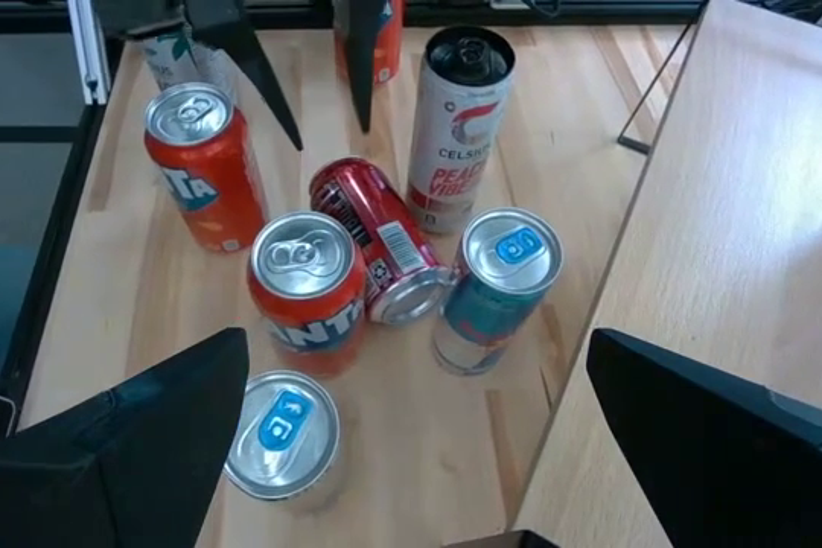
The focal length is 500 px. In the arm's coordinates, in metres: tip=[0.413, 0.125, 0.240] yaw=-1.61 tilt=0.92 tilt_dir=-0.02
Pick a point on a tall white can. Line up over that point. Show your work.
Tall white can: at (458, 119)
Where the gripper would land: (408, 499)
Gap right in the picture ≈ 0.031 m
Gap up in the picture ≈ 0.195 m
Picture right, in the arm's axes = (cos(yaw), sin(yaw)) = (cos(-1.61), sin(-1.61)) = (-0.039, -0.999)
Picture up, in the arm's axes = (-sin(yaw), cos(yaw)) = (0.999, -0.039)
Move = gap right × picture right + gap up × picture up = 0.031 × (-0.039, -0.999) + 0.195 × (0.999, -0.039) = (0.194, -0.039) m
Goal = tip + move = (0.413, 0.125) + (0.194, -0.039) = (0.607, 0.086) m
Length of the move = √(0.194² + (-0.039)²) = 0.198 m
Lined up to begin with (within 0.02 m)? 0.198 ≥ 0.02, so no
